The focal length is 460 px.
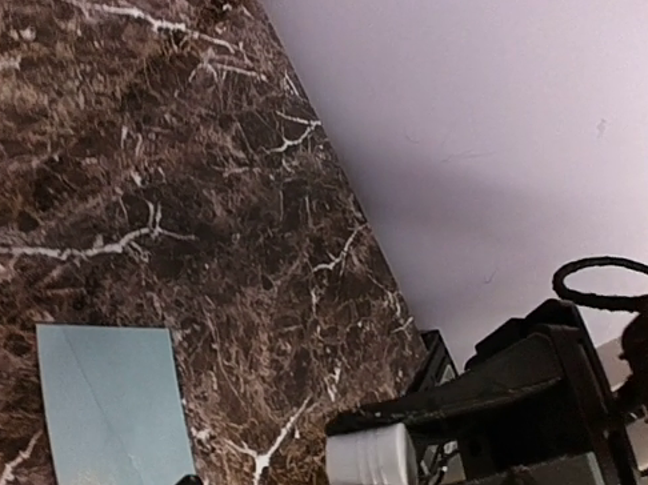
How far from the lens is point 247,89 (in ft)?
1.832

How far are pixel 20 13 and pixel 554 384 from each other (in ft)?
1.481

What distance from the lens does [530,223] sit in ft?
2.215

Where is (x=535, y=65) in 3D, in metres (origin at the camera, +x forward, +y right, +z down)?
(0.607, 0.316, -0.269)

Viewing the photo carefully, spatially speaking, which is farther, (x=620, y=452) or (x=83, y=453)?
(x=83, y=453)

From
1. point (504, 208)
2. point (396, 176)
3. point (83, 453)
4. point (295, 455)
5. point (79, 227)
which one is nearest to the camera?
point (83, 453)

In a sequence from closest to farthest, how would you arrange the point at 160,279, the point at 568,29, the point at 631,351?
the point at 631,351 < the point at 160,279 < the point at 568,29

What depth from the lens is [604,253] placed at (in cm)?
63.1

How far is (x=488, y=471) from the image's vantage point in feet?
0.524

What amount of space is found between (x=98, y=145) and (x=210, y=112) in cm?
16.5

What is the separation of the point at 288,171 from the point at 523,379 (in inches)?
18.48

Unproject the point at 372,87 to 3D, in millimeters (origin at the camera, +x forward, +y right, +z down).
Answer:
(728, 79, -257)

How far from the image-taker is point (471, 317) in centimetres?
76.2

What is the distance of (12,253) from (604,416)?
332mm

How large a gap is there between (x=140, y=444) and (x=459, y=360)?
64.9 centimetres

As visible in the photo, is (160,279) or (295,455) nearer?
(160,279)

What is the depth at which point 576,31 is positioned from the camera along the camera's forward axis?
562mm

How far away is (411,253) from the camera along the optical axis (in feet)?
2.549

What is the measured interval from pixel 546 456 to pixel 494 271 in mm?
619

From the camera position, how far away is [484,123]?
666mm

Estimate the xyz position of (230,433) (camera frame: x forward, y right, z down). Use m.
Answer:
(0.350, -0.079, 0.157)

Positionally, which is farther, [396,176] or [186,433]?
[396,176]

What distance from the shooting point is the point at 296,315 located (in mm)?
485
